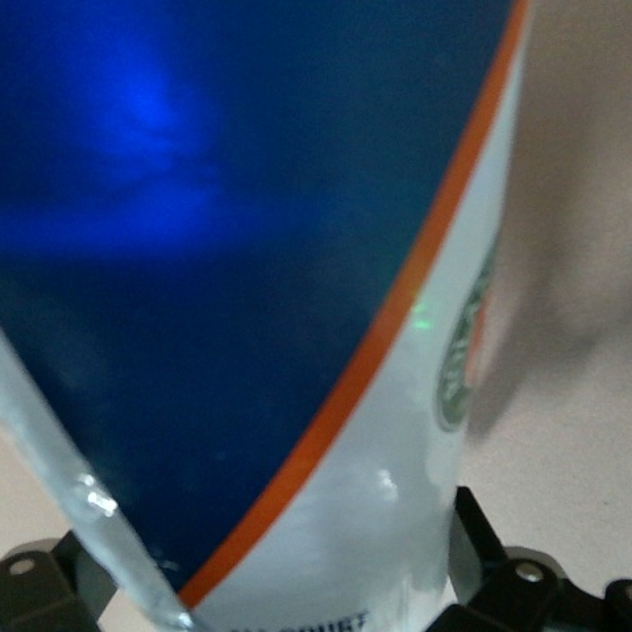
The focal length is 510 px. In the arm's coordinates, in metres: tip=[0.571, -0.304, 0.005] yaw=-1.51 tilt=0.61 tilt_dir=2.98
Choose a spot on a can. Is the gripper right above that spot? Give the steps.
Can: pixel (295, 263)
Going straight down, the gripper lands at: (302, 472)
Gap right in the picture ≈ 0.008 m
Gap up in the picture ≈ 0.104 m
Picture right, in the arm's axes = (cos(yaw), sin(yaw)) = (cos(-1.51), sin(-1.51)) = (0.061, -0.998)
Picture up, in the arm's axes = (-sin(yaw), cos(yaw)) = (0.998, 0.061)
Move = gap right * picture right + gap up * picture up = 0.008 * (0.061, -0.998) + 0.104 * (0.998, 0.061) = (0.104, -0.002) m
New position = tip + move = (0.571, -0.304) + (0.104, -0.002) = (0.675, -0.306) m
Length of the move = sqrt(0.104^2 + (-0.002)^2) = 0.104 m
Lined up (within 0.02 m)? 0.104 >= 0.02, so no
